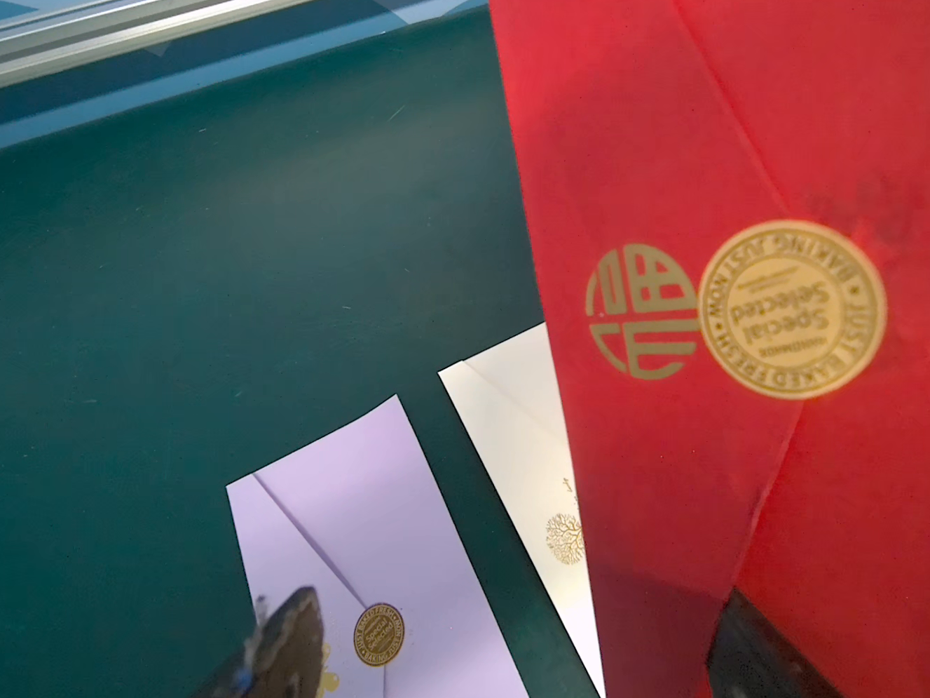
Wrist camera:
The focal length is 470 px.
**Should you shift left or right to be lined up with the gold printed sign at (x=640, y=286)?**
Right, that's it.

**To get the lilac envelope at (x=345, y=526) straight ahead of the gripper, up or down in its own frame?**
For pointing at the lilac envelope at (x=345, y=526), the required vertical shift in the gripper's own frame is down.

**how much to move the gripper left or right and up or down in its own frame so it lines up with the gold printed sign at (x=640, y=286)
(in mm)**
Move the gripper 21 mm to the right and 58 mm up.

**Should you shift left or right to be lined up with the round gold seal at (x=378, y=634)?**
Left, that's it.

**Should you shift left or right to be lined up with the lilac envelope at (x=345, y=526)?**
Left, that's it.

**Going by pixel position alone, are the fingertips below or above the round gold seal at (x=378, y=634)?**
The fingertips appear above the round gold seal at (x=378, y=634) in the image.

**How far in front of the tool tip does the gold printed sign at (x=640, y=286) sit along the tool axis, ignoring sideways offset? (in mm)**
10 mm along the approach axis.

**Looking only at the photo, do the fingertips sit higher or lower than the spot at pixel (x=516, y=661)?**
The fingertips are higher in the photo.

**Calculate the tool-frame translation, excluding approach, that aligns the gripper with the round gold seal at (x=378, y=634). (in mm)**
The sideways and vertical offset from the gripper's axis to the round gold seal at (x=378, y=634) is 67 mm to the left and 146 mm down.

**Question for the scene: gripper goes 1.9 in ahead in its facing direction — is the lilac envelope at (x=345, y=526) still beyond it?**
Yes

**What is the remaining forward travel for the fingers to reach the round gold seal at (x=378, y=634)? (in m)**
About 0.083 m, forward only.

